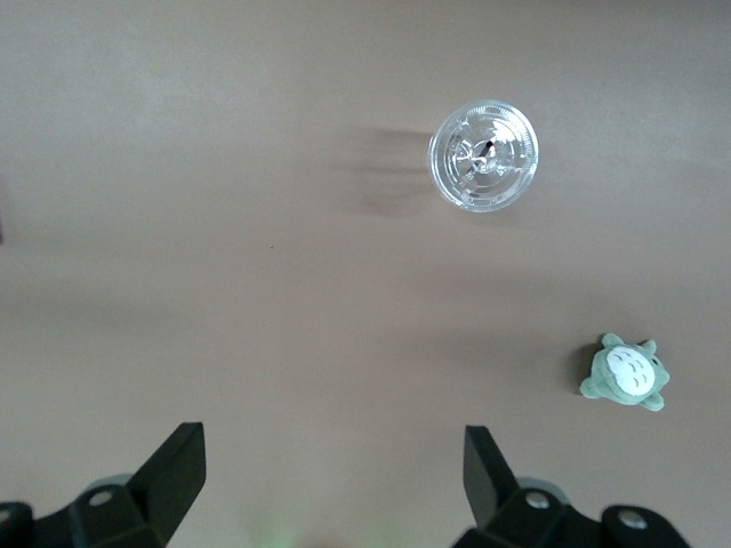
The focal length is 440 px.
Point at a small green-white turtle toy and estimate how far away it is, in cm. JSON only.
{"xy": [628, 376], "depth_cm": 55.1}
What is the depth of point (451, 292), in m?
0.578
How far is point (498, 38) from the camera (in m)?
0.508
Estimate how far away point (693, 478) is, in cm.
66.6
